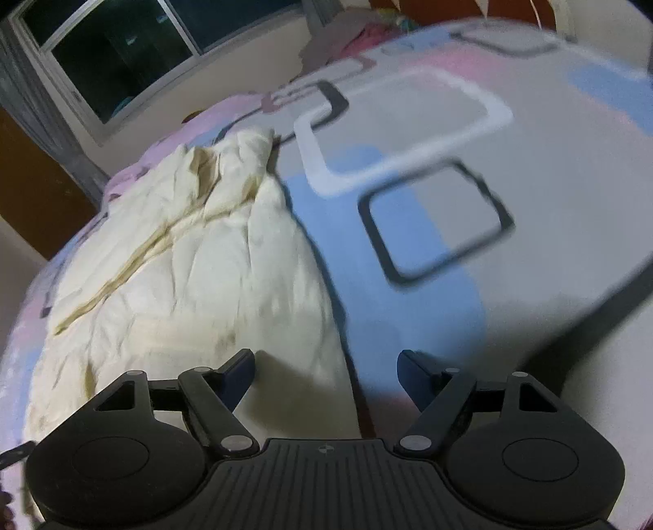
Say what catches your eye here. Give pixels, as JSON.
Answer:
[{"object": "dark window", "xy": [135, 45]}]

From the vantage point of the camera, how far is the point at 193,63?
4.793 ft

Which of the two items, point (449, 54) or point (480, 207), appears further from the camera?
point (449, 54)

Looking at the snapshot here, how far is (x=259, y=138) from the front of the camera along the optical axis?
1.284 ft

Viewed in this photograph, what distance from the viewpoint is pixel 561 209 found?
192mm

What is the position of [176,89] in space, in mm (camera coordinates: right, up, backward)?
(-1004, 1286, -1535)

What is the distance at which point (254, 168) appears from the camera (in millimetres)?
334

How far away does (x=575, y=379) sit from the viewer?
0.428 feet

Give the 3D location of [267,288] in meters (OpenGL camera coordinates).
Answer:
(-0.045, -0.004, -0.225)

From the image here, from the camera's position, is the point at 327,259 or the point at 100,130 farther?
the point at 100,130

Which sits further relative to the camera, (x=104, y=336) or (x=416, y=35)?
(x=416, y=35)

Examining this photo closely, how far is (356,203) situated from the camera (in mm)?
283

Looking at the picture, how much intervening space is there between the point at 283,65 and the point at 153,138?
1011 millimetres

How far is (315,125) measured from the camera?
0.42 m

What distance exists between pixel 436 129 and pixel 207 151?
294 mm

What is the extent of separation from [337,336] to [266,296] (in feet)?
0.21

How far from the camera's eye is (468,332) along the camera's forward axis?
7.00 inches

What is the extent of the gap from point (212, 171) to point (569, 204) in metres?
0.38
